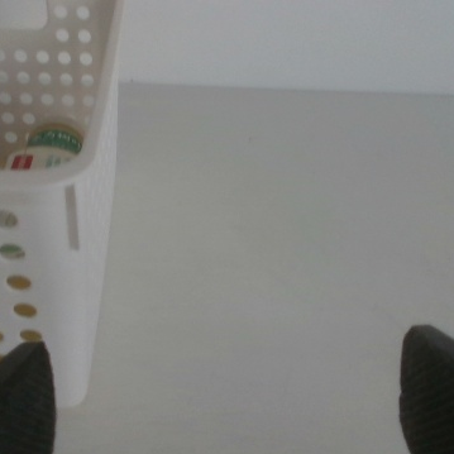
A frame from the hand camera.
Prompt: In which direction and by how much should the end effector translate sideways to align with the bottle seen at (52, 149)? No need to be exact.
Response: 10 centimetres left.

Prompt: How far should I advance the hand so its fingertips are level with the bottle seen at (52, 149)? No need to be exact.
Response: Approximately 24 centimetres.

